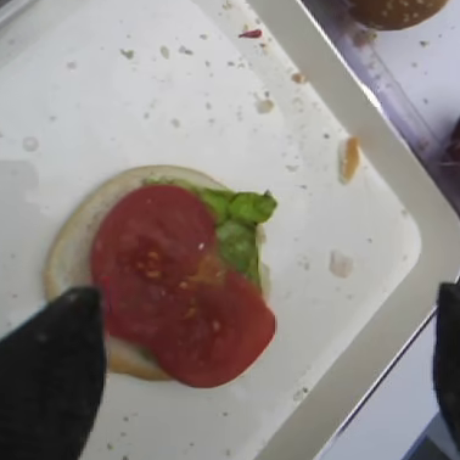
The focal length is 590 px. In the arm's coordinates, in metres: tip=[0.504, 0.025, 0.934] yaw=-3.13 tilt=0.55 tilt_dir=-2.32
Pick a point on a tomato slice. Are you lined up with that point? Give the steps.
Tomato slice: at (174, 299)
Where the gripper would land: (146, 267)
Gap right in the image ≈ 0.011 m
Gap up in the image ≈ -0.013 m
Image right, in the arm's axes = (cos(yaw), sin(yaw)) = (cos(-3.13), sin(-3.13)) = (-1.000, -0.012)
Image up, in the arm's axes = (-sin(yaw), cos(yaw)) = (0.012, -1.000)
Move = gap right · image right + gap up · image up = 0.011 · (-1.000, -0.012) + (-0.013) · (0.012, -1.000) = (-0.011, 0.013) m
Goal = tip + move = (0.504, 0.025) + (-0.011, 0.013) = (0.493, 0.038) m
Length of the move = √((-0.011)² + 0.013²) = 0.017 m
Lined up (within 0.02 m)? 0.017 < 0.02, so yes
